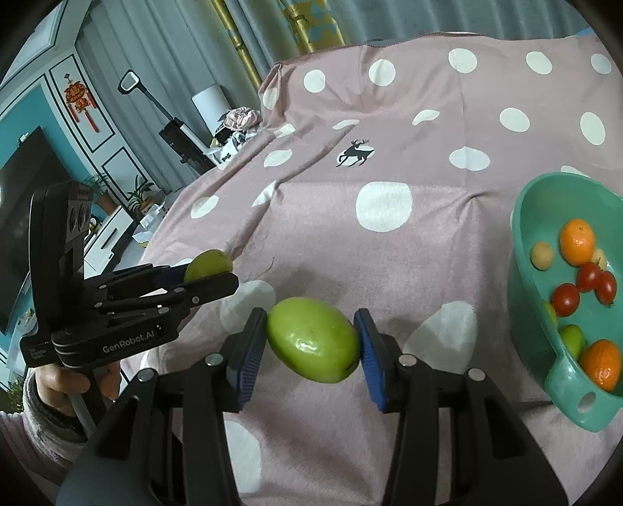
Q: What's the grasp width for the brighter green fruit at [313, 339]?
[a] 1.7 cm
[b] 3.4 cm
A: b
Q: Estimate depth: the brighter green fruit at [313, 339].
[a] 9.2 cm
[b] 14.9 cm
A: a
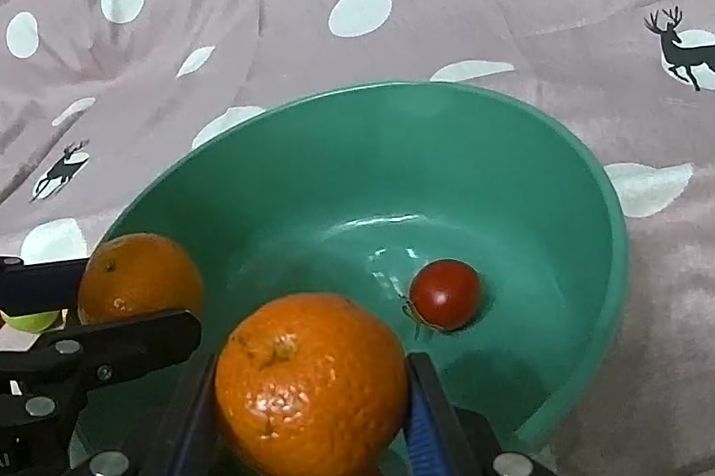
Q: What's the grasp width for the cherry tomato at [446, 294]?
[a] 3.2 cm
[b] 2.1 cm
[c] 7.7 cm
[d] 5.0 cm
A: a
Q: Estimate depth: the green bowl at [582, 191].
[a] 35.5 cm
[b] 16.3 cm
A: b
